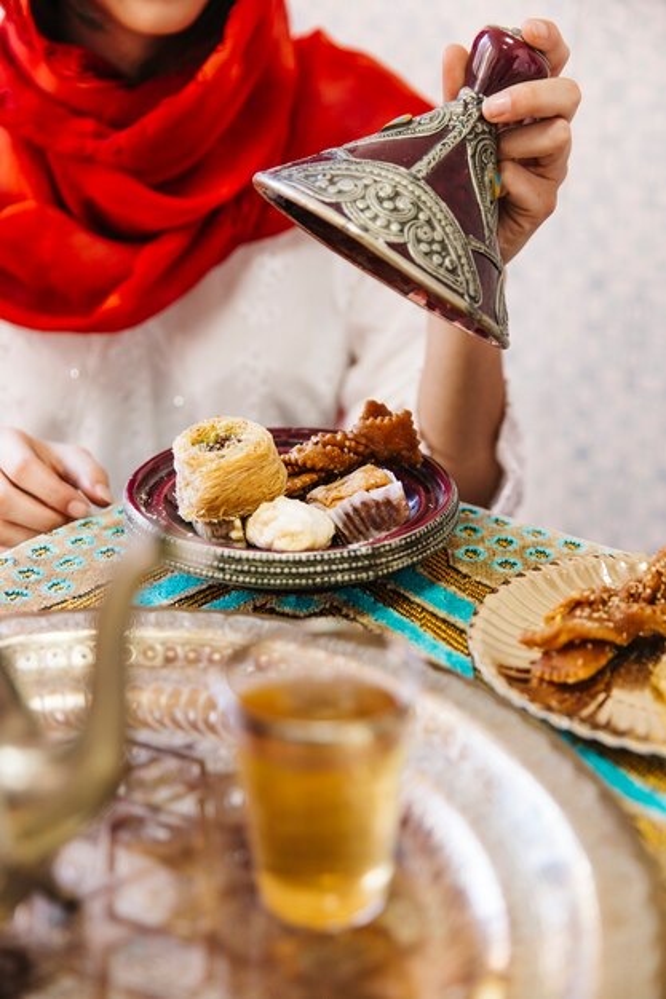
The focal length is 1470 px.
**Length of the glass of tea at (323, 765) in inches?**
4.1 inches

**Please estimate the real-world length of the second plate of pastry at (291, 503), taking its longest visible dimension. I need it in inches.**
6.4 inches

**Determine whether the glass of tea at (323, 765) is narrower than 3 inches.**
Yes

